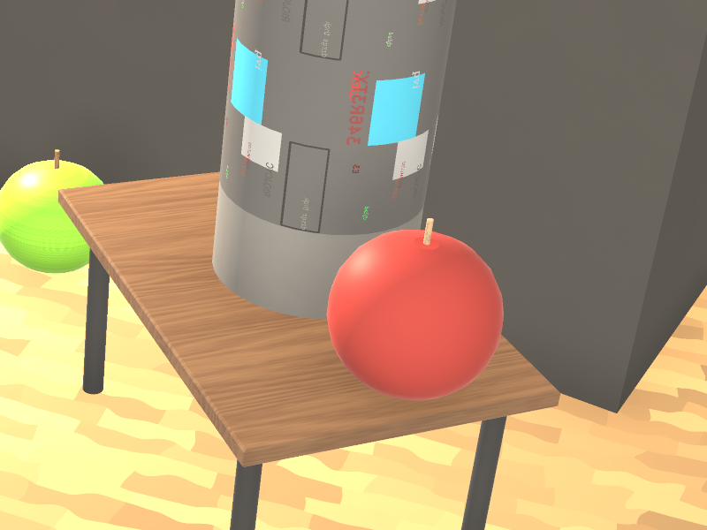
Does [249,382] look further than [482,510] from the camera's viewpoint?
No

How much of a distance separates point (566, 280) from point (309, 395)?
8.81 inches

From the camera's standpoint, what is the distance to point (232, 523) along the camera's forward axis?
650 millimetres

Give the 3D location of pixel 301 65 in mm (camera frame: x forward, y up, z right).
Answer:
(642, 77, -20)

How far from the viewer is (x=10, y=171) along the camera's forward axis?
0.964 meters

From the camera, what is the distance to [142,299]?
2.265 ft

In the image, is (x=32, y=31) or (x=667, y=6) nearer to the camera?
(x=667, y=6)

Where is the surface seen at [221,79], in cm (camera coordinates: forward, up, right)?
(87.2, 9.7, -6.9)

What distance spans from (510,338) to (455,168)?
0.308 feet

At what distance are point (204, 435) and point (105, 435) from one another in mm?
46

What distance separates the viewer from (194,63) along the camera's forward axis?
876 millimetres

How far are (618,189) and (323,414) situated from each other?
23.1cm

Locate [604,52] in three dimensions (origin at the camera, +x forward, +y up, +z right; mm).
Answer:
(770, 98, 115)

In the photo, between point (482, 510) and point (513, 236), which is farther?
point (513, 236)

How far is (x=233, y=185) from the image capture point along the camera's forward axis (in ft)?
2.253

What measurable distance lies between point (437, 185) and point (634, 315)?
0.385ft

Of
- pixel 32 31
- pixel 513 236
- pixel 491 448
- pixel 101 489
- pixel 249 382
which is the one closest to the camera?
pixel 249 382

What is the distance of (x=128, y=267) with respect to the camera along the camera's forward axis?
2.338 ft

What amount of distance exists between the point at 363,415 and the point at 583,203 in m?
0.218

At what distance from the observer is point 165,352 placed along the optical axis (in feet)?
2.189

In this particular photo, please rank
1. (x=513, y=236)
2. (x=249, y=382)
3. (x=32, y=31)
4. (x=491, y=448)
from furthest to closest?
(x=32, y=31), (x=513, y=236), (x=491, y=448), (x=249, y=382)

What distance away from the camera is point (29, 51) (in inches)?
36.34

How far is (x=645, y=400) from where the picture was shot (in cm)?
85.7
